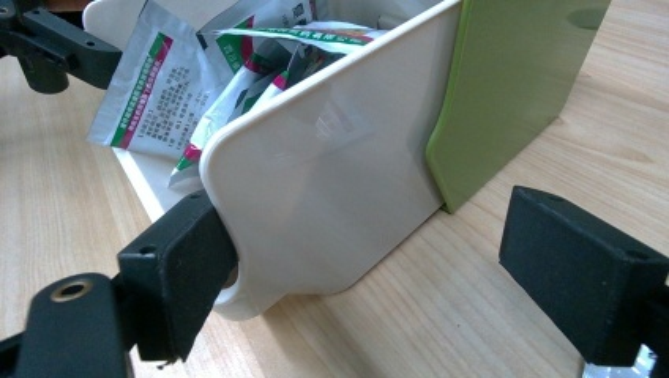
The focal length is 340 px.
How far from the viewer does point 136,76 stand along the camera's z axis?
0.16 meters

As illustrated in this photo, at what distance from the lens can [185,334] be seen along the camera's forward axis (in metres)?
0.07

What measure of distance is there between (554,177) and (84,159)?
32.8cm

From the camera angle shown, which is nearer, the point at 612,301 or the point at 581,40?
the point at 612,301

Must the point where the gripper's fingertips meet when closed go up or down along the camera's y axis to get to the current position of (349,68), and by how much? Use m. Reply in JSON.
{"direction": "up", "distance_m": 0.037}

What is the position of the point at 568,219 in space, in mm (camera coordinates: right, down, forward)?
(53, 7, 76)

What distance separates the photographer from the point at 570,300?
7.5 centimetres

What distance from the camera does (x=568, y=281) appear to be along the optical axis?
0.07m

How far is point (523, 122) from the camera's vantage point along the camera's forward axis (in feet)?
0.60

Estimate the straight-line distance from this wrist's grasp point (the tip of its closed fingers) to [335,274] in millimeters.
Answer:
45

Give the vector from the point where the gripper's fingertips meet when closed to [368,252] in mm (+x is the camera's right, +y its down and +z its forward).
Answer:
(7, 21, 45)

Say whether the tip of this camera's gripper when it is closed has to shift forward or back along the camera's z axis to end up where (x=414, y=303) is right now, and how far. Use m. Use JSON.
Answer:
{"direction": "forward", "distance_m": 0.044}

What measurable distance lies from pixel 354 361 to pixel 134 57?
16.5 cm

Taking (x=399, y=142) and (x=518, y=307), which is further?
(x=518, y=307)

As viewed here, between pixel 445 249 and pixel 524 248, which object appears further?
pixel 445 249

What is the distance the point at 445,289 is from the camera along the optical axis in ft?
0.52

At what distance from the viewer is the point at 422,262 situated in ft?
0.56

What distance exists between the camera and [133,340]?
0.203 feet

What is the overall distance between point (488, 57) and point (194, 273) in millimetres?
118

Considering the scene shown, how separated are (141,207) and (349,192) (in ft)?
0.57

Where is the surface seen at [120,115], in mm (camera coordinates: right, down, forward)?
(-99, -35, 158)

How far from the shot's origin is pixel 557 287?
0.08 metres

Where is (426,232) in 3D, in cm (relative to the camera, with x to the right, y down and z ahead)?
(5.0, 2.2, 18.1)

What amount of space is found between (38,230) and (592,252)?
285mm

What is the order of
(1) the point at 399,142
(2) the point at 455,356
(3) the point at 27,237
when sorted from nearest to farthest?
(1) the point at 399,142 → (2) the point at 455,356 → (3) the point at 27,237

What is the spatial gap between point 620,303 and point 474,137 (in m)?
0.10

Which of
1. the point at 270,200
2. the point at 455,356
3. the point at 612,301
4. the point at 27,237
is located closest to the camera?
the point at 612,301
